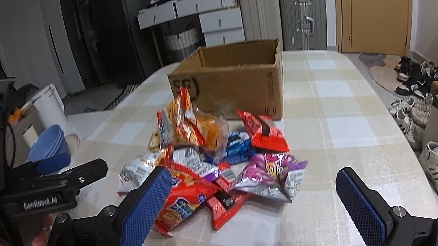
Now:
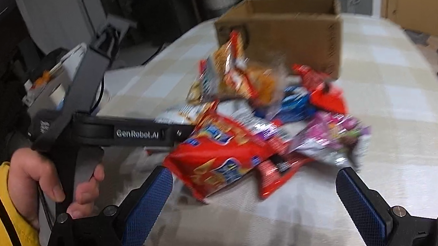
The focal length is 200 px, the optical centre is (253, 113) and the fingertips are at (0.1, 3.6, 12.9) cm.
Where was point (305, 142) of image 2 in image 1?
[242, 181]
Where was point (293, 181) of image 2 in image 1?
[240, 213]
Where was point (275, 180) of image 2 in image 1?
[222, 213]
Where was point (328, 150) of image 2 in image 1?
[262, 186]
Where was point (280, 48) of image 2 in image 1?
[226, 96]
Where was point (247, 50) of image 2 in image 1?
[198, 101]
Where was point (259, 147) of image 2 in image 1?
[206, 187]
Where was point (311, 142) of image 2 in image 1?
[246, 180]
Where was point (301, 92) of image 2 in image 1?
[245, 136]
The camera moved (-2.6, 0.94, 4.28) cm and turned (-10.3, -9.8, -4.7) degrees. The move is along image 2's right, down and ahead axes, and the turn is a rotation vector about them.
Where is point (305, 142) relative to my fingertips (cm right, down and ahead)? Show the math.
Same point in image 1: (242, 181)
Lens distortion: small
With the camera's turn undone = (242, 181) rotated by (10.3, 9.8, 4.7) degrees = (272, 143)
Disparity in x = 272 - 305 = -33 px
Pixels from centre = 272 - 253 = 19 px
Depth = (focal length * move right - pixels from centre * move ahead) / disparity = (200 * (-2.6) - 19 * 4.28) / (-33) = (-520 - 81.32) / (-33) = -601.32 / (-33) = 18.2 cm
Right of the camera = (x - centre x) * depth / focal length = (305 - 253) * 18.2 / 200 = 4.7 cm
Down from the camera = (y - centre y) * depth / focal length = (142 - 113) * 18.2 / 200 = 2.6 cm
Offset = (right, down, depth) - fingertips = (4.7, 2.6, 18.2) - (0.1, 3.6, 12.9) = (4.6, -1.0, 5.3) cm
Between the fingers? no
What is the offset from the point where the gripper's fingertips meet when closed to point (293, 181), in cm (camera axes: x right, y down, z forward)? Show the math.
Same point in image 1: (240, 213)
Lens distortion: too large to triangulate
Depth ~ 20.3 cm
Right of the camera ~ 4.2 cm
Down from the camera ~ 7.3 cm
Offset = (right, down, depth) - fingertips = (4.2, 7.3, 20.3) - (0.1, 3.6, 12.9) = (4.1, 3.7, 7.4) cm
Between the fingers? no
